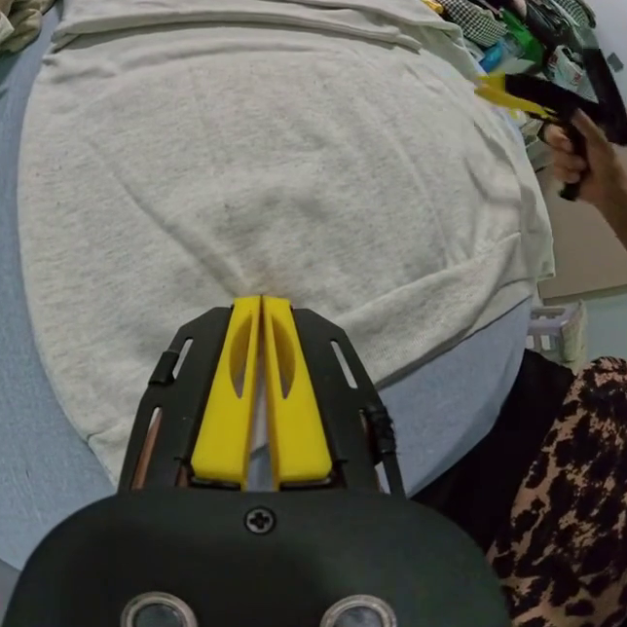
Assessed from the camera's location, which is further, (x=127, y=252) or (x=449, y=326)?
(x=449, y=326)

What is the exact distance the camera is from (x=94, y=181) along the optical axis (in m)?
0.129

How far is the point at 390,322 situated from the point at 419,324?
28 mm

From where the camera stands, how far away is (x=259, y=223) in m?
0.168

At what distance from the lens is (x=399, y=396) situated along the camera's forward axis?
20.5 cm

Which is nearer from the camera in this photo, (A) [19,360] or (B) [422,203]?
(A) [19,360]

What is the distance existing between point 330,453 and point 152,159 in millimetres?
196

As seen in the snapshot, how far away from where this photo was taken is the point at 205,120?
0.162 meters

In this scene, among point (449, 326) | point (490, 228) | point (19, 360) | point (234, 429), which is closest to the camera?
point (234, 429)

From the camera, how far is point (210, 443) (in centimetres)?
6.3

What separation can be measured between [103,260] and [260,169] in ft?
0.397

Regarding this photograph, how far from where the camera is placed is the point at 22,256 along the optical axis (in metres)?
0.101

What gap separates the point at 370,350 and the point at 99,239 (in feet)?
0.631

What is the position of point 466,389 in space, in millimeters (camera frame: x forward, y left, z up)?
(238, -148, -71)

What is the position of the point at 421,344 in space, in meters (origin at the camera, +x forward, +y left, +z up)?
(0.208, -0.084, -0.023)

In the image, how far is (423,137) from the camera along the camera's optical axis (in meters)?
0.241

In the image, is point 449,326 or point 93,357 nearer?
point 93,357

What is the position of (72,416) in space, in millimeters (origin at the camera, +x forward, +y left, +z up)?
(106, 130, -60)

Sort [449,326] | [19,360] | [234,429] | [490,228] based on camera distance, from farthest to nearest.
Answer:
[490,228], [449,326], [19,360], [234,429]

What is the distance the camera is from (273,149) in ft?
0.586

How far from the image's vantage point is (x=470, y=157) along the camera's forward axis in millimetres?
271

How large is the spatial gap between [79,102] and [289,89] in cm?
18.0

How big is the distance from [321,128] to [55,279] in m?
0.226
